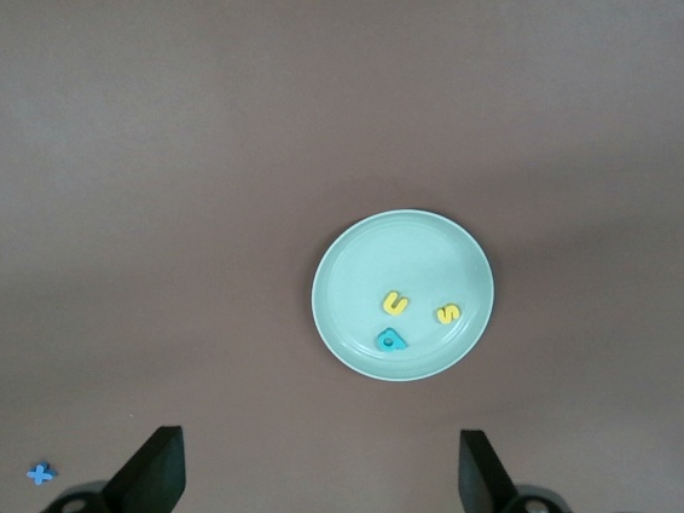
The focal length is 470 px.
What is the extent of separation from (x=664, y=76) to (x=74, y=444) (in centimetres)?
78.6

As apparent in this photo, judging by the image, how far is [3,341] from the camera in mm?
541

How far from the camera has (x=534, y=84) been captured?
0.47 metres

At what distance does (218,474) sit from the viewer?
1.939 ft

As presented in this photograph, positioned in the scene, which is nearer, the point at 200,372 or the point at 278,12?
the point at 278,12

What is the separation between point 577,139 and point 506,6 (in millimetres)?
151

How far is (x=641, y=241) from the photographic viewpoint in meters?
0.51

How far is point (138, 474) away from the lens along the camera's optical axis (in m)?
0.12

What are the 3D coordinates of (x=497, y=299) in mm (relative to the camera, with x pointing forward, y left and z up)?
(529, -178, -49)

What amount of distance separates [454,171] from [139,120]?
0.33 m

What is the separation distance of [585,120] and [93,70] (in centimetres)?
49.6

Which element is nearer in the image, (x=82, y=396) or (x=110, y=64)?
(x=110, y=64)

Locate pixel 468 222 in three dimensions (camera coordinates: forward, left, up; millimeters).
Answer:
(506, -138, 37)

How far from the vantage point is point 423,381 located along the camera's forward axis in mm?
557

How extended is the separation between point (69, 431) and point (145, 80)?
42.5 cm

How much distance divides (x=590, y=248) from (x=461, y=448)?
17.59 inches

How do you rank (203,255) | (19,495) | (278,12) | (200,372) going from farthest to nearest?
(19,495) → (200,372) → (203,255) → (278,12)

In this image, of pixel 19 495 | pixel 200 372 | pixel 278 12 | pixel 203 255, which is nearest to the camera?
pixel 278 12

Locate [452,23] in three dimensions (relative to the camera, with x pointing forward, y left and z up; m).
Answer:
(0.454, -0.108, 0.226)

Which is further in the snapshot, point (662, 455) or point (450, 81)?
point (662, 455)

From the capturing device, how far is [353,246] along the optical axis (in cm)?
50.9

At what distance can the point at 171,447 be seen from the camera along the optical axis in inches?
5.46

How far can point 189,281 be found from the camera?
0.52m
